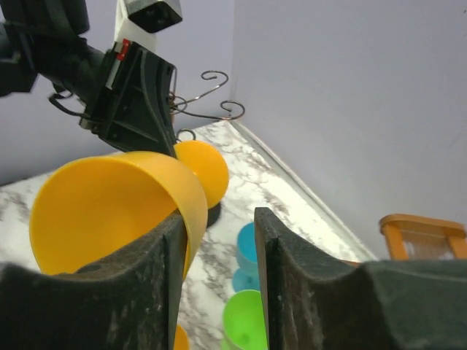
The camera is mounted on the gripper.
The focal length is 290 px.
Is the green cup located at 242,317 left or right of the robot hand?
right

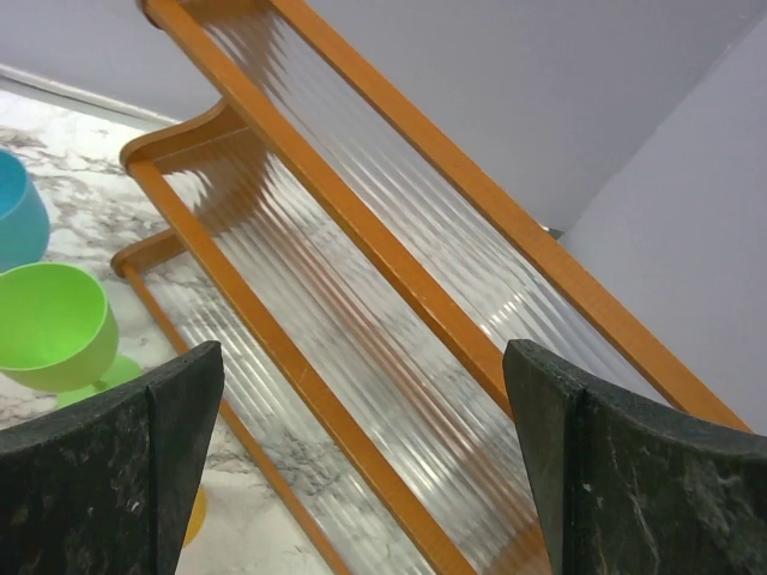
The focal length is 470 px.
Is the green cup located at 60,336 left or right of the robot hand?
left

